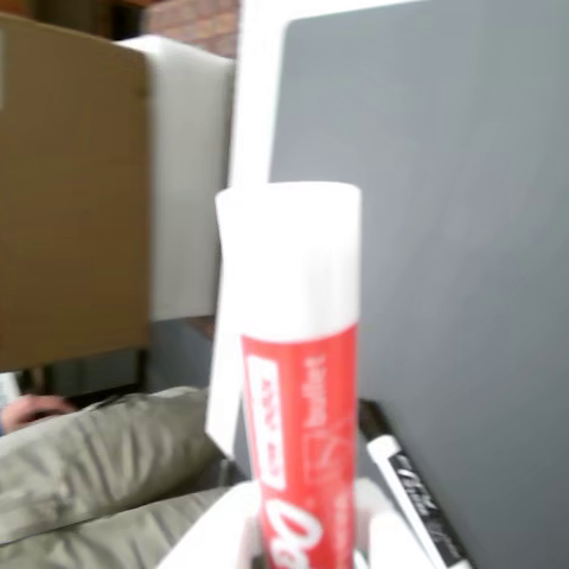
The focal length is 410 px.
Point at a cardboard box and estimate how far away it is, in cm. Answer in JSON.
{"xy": [43, 103], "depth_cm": 51.5}
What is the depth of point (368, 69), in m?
0.26
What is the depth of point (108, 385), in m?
2.49
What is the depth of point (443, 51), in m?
0.22
